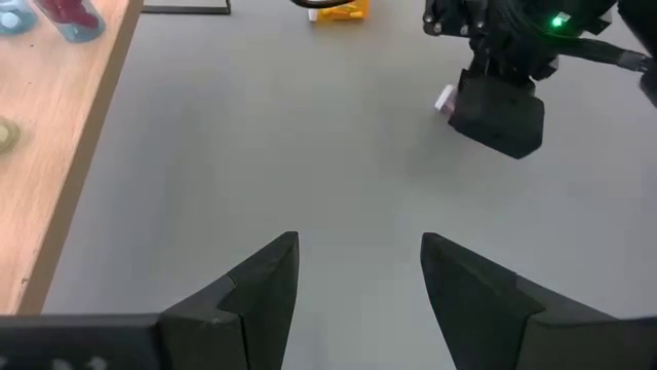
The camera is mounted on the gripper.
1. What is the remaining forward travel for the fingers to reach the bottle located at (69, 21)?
Approximately 9.7 cm.
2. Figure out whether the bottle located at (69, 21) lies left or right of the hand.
Left.
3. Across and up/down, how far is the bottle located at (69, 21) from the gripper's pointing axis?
Left 15.0 cm and up 7.9 cm.
